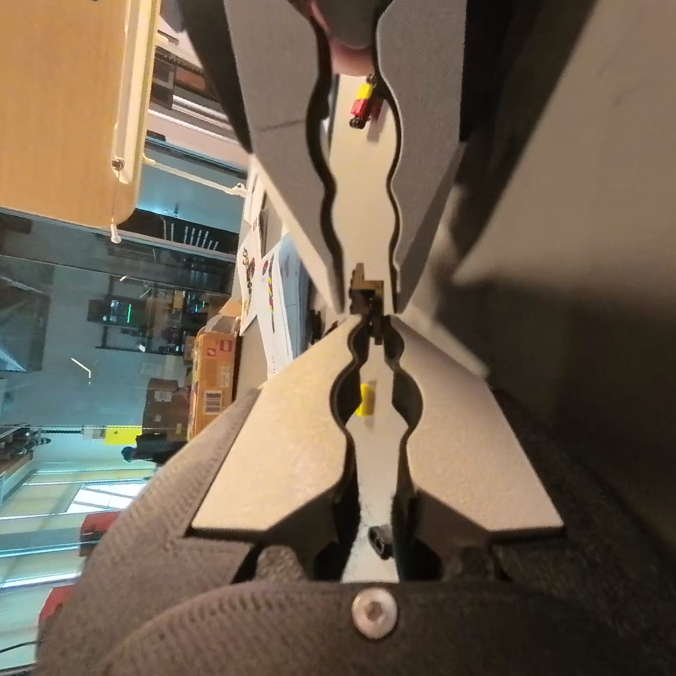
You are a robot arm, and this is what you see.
Judging by depth only, is the small black lego assembly @ (x=366, y=292) nearer to the viewer than the spot at (x=247, y=193)? Reply YES or NO.

YES

I want to know how far the spot at (x=70, y=263) is from the camera. Use centimeters.

It's 478.2 cm away.

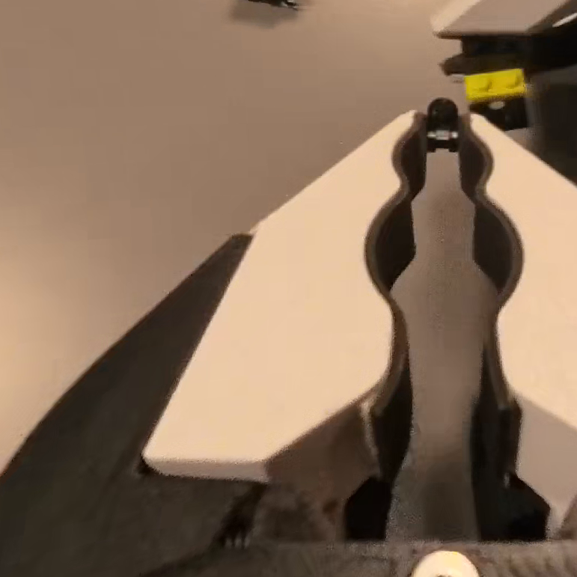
Judging by depth only, is the spot at (x=245, y=72) nearer to the viewer than the spot at (x=339, y=347)? Reply YES or NO.

NO

I want to know how far the spot at (x=68, y=258) is from the camera. Use centimeters.

It's 19.3 cm away.

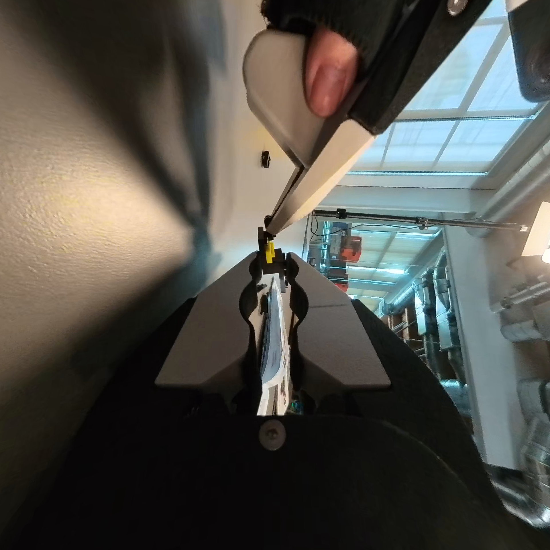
Judging by depth only, is the small yellow-and-black lego assembly @ (x=269, y=253) nearer to the viewer than the spot at (x=440, y=386)? Reply YES or NO.

NO

I want to know how far the spot at (x=414, y=242) is from the camera. Use centimeters.

It's 461.1 cm away.

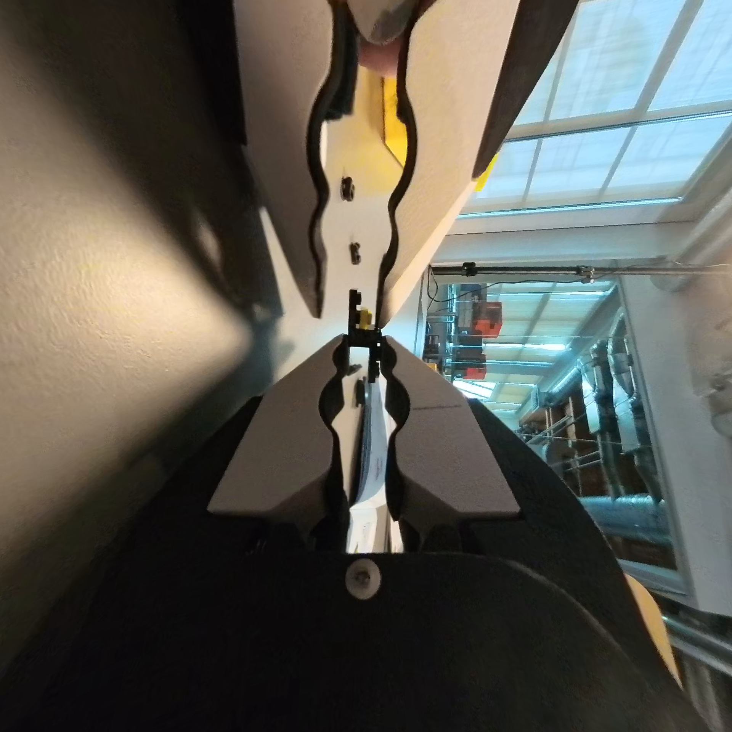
Judging by depth only, is the yellow box @ (x=392, y=130) nearer to the viewer than the spot at (x=211, y=398)? Reply YES or NO.

NO

I want to know how far the instruction booklet @ (x=372, y=448) is from the camera. Use centimeters.

It's 25.4 cm away.

